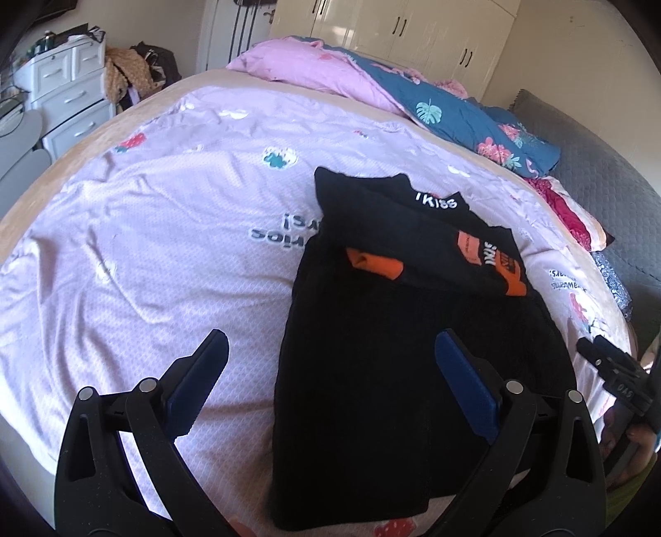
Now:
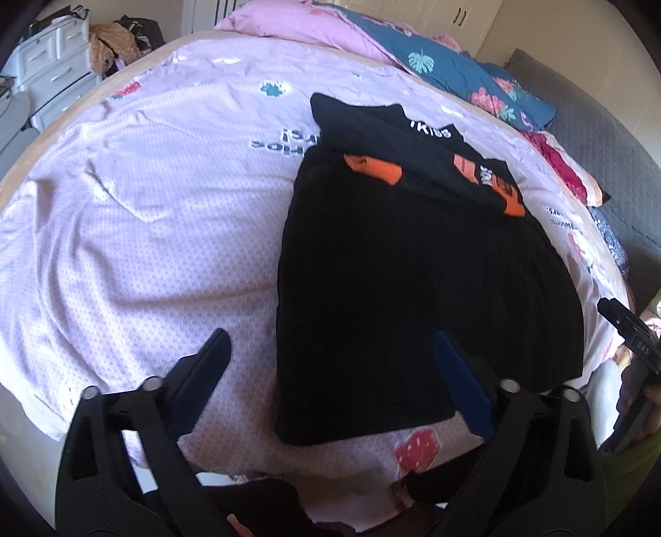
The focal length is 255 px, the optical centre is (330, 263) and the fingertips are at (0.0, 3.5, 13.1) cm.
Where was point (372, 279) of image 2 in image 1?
[362, 395]
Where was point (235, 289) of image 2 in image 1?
[234, 403]
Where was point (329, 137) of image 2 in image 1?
[331, 227]
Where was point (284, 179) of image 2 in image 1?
[283, 281]
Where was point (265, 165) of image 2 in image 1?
[264, 262]
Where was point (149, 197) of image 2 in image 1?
[150, 291]
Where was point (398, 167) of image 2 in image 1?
[399, 263]
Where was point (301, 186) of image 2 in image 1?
[299, 296]
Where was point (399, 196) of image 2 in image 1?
[398, 294]
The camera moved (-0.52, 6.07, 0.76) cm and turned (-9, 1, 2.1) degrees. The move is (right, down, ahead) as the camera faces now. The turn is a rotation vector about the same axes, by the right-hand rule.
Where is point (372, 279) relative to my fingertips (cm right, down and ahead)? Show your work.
Match in image 1: (362, 395)
Lens distortion: too large to triangulate
Estimated depth ≈ 17.8 cm
Right of the camera = (x - centre x) · depth / focal length = (372 - 330) · 17.8 / 255 = 2.9 cm
Down from the camera = (y - centre y) · depth / focal length = (279 - 263) · 17.8 / 255 = 1.1 cm
Offset = (right, down, depth) - fingertips = (2.9, 1.1, 17.8) - (0.0, 3.5, 13.1) = (2.9, -2.4, 4.7) cm
Between the fingers? no
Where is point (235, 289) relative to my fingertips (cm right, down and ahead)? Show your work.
Match in image 1: (234, 403)
Lens distortion: too large to triangulate
Estimated depth ≈ 15.6 cm
Right of the camera ≈ -6.1 cm
Down from the camera ≈ 1.7 cm
Offset = (right, down, depth) - fingertips = (-6.1, 1.7, 15.6) - (0.0, 3.5, 13.1) = (-6.1, -1.8, 2.5) cm
Between the fingers? no
